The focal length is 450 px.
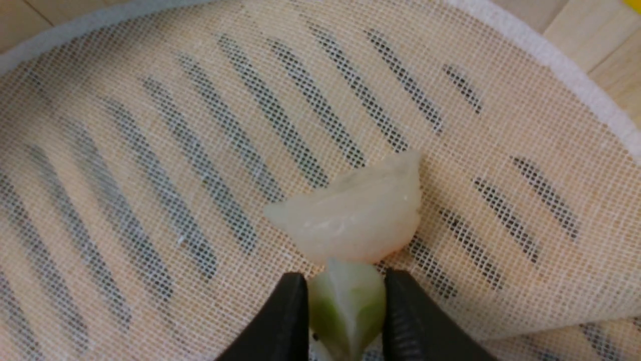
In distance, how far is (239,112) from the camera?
0.437 ft

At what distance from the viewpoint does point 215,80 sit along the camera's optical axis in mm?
136

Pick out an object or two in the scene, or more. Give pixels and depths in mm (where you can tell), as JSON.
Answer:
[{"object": "green dumpling", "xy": [346, 310], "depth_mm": 99}, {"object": "mesh liner", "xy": [200, 150]}]

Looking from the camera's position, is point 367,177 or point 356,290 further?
point 367,177

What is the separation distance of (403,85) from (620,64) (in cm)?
5.6

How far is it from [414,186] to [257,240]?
0.045 meters

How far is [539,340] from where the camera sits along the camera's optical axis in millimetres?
118

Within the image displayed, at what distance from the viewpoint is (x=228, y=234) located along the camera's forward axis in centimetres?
12.6

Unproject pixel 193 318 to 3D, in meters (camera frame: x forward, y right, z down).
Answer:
(0.121, -0.036, 0.034)

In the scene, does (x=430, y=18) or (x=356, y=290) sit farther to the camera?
(x=430, y=18)

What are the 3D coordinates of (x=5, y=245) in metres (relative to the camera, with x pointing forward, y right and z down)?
(0.126, -0.090, 0.016)

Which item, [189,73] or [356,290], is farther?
[189,73]

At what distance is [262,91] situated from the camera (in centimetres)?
13.4

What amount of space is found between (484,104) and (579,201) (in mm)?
37

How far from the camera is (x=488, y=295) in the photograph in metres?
0.119

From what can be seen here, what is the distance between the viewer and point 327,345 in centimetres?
10.6

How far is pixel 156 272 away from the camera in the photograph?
124mm

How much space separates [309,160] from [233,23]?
0.050 meters
